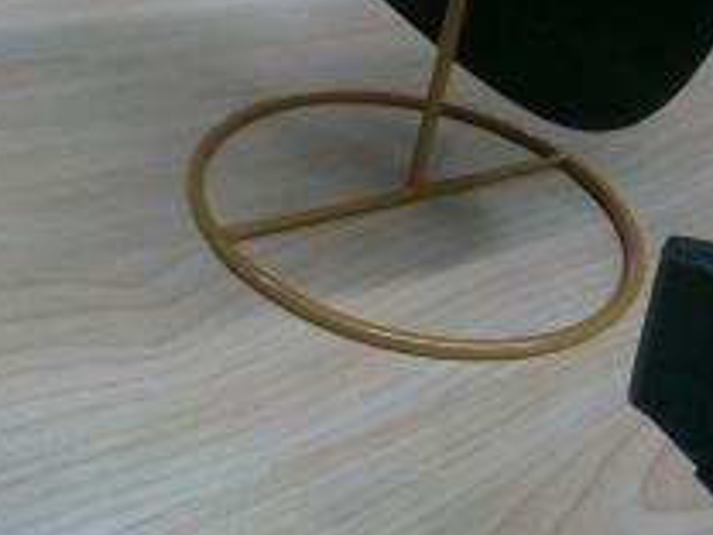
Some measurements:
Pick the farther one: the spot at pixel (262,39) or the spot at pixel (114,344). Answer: the spot at pixel (262,39)
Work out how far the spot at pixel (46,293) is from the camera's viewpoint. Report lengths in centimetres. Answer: 20.8 centimeters
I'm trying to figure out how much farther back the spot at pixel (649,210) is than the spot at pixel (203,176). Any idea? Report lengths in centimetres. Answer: 4.0 centimeters
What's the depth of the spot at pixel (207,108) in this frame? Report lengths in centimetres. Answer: 31.2 centimeters
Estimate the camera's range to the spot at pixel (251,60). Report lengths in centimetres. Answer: 35.8 centimeters
